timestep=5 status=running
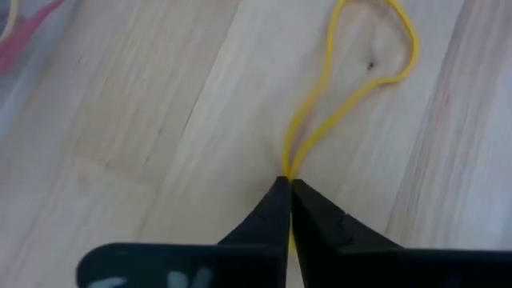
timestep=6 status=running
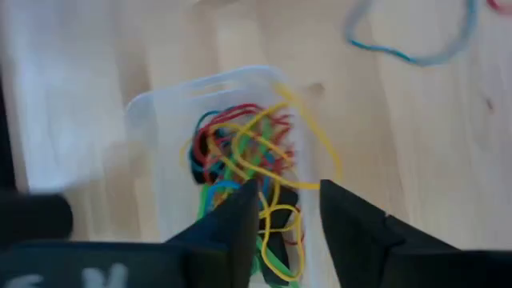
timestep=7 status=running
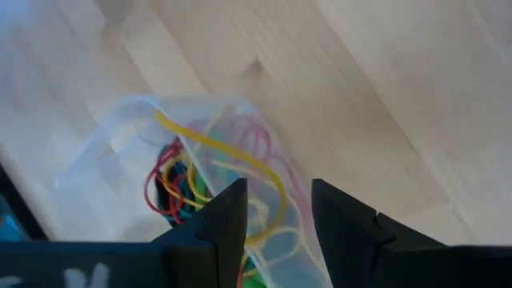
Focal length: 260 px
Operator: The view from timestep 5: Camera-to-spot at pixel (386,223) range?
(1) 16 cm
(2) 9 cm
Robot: (2) 9 cm
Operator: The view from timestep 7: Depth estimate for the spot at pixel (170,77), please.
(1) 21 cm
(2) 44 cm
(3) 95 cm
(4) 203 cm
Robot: (1) 21 cm
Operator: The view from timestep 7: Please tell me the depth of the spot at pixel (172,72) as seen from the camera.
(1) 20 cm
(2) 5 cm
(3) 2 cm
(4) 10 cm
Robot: (1) 20 cm
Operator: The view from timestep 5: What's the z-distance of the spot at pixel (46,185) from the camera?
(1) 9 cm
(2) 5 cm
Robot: (1) 9 cm
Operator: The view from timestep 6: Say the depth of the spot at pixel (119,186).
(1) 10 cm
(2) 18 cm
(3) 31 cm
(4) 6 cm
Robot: (3) 31 cm
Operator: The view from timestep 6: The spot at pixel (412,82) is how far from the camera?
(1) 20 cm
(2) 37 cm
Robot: (1) 20 cm
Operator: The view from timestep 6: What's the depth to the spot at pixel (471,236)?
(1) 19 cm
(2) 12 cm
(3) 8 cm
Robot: (1) 19 cm
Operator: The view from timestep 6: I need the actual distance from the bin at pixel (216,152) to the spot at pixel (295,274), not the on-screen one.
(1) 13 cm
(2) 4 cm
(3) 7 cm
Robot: (1) 13 cm
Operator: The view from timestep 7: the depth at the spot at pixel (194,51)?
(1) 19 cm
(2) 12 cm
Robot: (1) 19 cm
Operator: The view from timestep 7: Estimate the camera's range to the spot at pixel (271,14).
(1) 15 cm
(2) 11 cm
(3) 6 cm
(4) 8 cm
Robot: (1) 15 cm
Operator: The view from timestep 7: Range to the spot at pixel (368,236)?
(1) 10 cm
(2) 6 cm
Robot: (2) 6 cm
